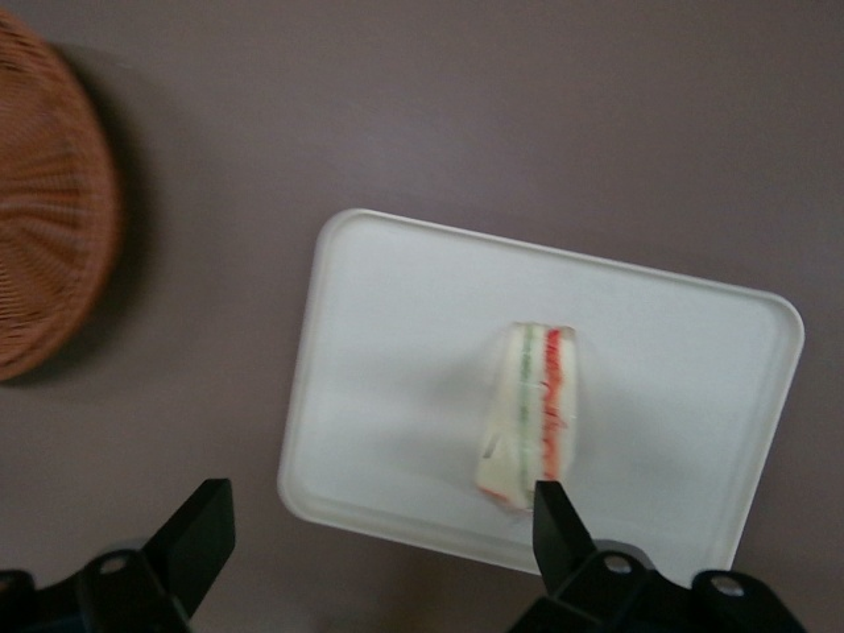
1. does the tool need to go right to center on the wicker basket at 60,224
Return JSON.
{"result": false}
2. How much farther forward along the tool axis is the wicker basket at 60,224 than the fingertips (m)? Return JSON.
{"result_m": 0.267}
